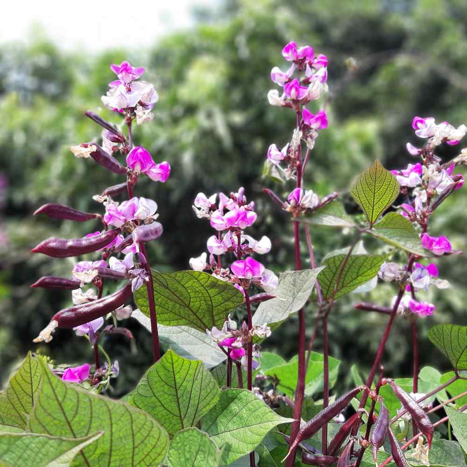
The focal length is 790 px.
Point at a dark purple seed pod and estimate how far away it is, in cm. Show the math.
Pixel: (75, 244)
Endpoints: (32, 252), (119, 232)
Apparent size = sqrt((119 - 32)^2 + (252 - 232)^2) = 89 px
Actual size: about 7.2 cm
Distance = focal length * actual size / apparent size = 790 * 7.2 / 89 = 63.9 cm
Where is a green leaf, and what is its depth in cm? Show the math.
Pixel: (190, 300)
Endpoints: (134, 295), (242, 302)
Apparent size = sqrt((242 - 134)^2 + (302 - 295)^2) = 108 px
Actual size: about 9.2 cm
Distance = focal length * actual size / apparent size = 790 * 9.2 / 108 = 67.3 cm
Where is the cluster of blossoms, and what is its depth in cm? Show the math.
Pixel: (238, 269)
Endpoints: (223, 193), (245, 364)
Apparent size = sqrt((245 - 223)^2 + (364 - 193)^2) = 172 px
Actual size: about 14.8 cm
Distance = focal length * actual size / apparent size = 790 * 14.8 / 172 = 68.0 cm
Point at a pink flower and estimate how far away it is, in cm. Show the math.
Pixel: (247, 268)
Endpoints: (230, 267), (264, 269)
Apparent size = sqrt((264 - 230)^2 + (269 - 267)^2) = 34 px
Actual size: about 2.8 cm
Distance = focal length * actual size / apparent size = 790 * 2.8 / 34 = 65.1 cm
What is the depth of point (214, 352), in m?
0.729
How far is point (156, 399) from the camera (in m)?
0.636
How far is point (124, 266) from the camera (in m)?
0.654
